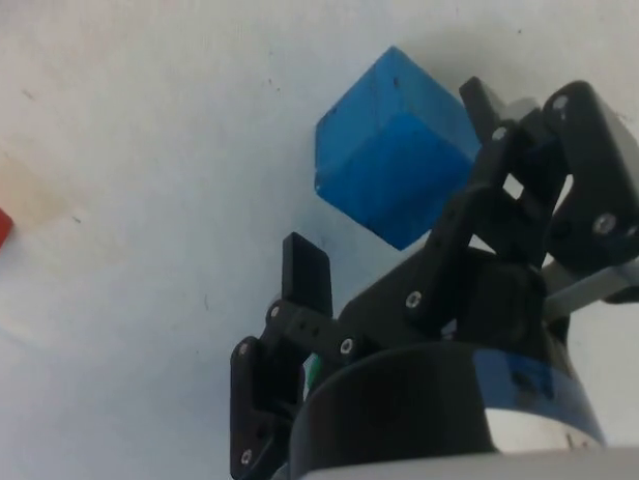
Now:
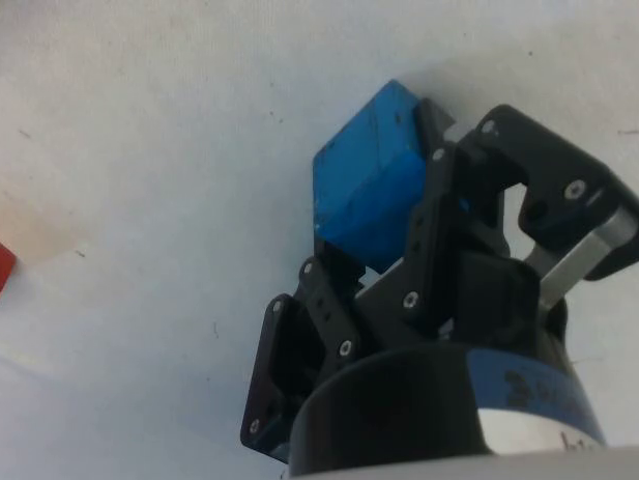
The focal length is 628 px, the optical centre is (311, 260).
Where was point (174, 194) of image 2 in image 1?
[171, 161]
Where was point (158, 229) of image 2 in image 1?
[154, 197]
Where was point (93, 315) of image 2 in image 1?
[86, 283]
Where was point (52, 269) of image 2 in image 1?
[47, 234]
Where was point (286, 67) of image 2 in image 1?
[285, 37]
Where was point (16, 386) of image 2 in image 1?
[5, 355]
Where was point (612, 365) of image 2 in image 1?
[589, 347]
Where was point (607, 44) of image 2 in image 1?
[592, 25]
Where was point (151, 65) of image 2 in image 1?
[155, 30]
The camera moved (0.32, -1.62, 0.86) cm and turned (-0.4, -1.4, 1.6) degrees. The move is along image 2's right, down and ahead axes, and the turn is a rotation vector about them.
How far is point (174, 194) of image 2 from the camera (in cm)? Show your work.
Same point in image 1: (171, 161)
Lens distortion: small
Corrected for the turn = (171, 161) rotated by (0.4, 1.4, -1.6) degrees = (184, 161)
Shift in y = 161 - 194 = -33 px
Pixels from centre = 161 - 260 = -99 px
Depth = (focal length * move down - pixels from centre * move ahead) / shift = (628 * (-1.62) - (-99) * 0.86) / (-33) = (-1017.36 - (-85.14)) / (-33) = -932.22 / (-33) = 28.2 cm
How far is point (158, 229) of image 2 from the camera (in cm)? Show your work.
Same point in image 1: (154, 197)
Lens distortion: small
Corrected for the turn = (154, 197) rotated by (0.4, 1.4, -1.6) degrees = (168, 197)
Shift in y = 197 - 229 = -32 px
Pixels from centre = 197 - 260 = -63 px
Depth = (focal length * move down - pixels from centre * move ahead) / shift = (628 * (-1.62) - (-63) * 0.86) / (-32) = (-1017.36 - (-54.18)) / (-32) = -963.18 / (-32) = 30.1 cm
